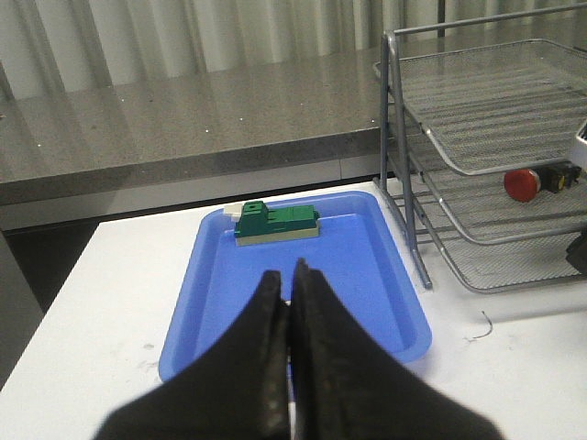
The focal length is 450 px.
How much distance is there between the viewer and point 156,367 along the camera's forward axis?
0.465 meters

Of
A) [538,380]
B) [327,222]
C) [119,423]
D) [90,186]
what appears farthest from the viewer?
[90,186]

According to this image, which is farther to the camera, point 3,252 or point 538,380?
point 3,252

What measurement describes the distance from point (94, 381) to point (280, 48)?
1.001 metres

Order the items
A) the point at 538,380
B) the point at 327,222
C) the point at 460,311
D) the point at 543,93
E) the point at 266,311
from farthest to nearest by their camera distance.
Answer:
the point at 327,222 → the point at 543,93 → the point at 460,311 → the point at 538,380 → the point at 266,311

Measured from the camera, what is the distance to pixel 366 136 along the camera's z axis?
725 mm

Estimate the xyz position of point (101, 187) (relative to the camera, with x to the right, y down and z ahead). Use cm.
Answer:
(-31.5, -2.0, 73.9)

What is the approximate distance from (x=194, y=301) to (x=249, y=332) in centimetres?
45.2

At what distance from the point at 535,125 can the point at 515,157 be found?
85mm

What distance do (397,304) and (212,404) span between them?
43.6 centimetres

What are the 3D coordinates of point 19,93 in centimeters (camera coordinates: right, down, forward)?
(-77.5, -30.1, 128.1)

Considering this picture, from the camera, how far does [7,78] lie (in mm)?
1262

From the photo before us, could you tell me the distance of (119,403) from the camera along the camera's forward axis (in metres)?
0.432

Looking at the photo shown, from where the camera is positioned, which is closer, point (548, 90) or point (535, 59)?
point (548, 90)

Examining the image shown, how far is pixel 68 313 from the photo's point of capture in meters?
0.561

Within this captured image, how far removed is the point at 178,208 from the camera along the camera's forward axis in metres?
0.769

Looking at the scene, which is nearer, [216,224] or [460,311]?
[460,311]

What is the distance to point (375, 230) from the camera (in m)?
0.588

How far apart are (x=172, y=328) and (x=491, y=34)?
3.797ft

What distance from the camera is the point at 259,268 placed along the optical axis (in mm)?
586

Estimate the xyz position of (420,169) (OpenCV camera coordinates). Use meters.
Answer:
(0.137, -0.033, 0.488)

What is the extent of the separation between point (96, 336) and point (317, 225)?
0.306m

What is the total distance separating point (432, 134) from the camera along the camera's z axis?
1.450ft
